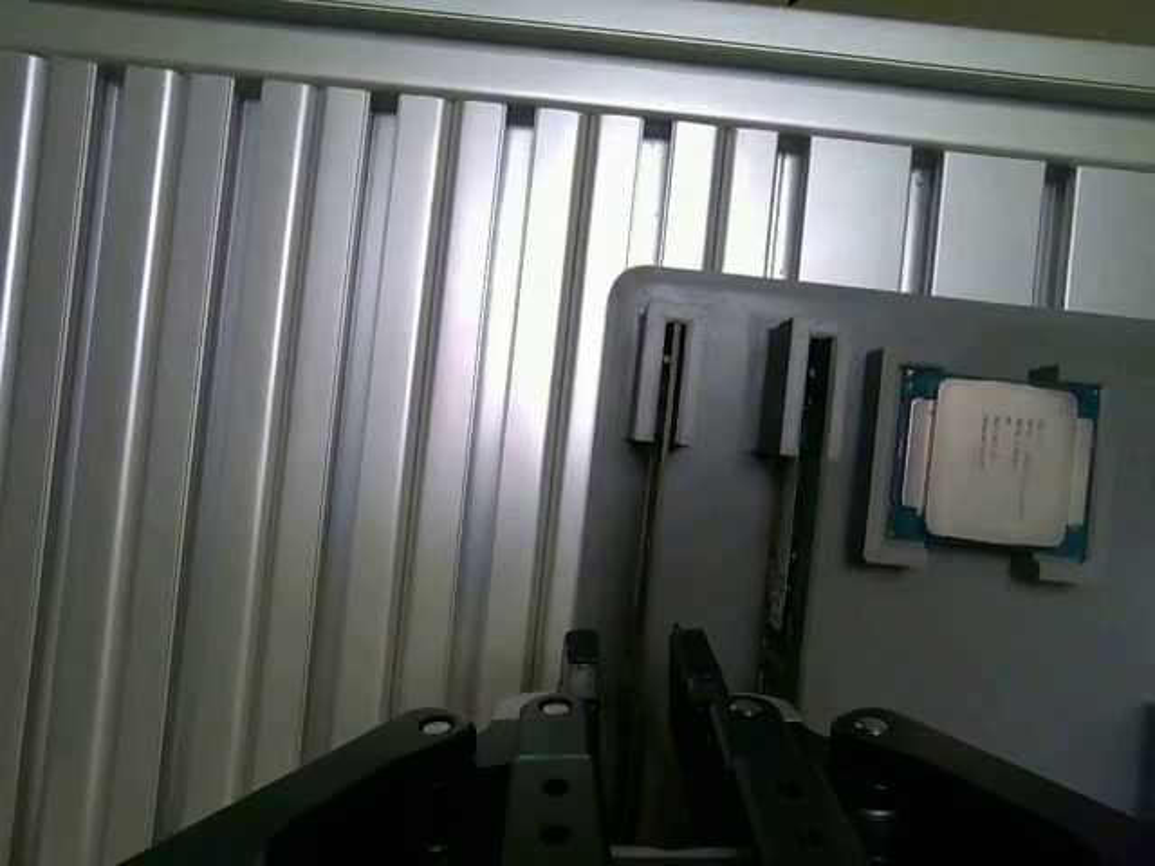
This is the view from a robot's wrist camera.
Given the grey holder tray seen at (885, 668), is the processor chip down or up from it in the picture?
up
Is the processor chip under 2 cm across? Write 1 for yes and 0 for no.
0
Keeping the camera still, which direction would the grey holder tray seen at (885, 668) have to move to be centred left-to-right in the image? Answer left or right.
left
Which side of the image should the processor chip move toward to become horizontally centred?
left
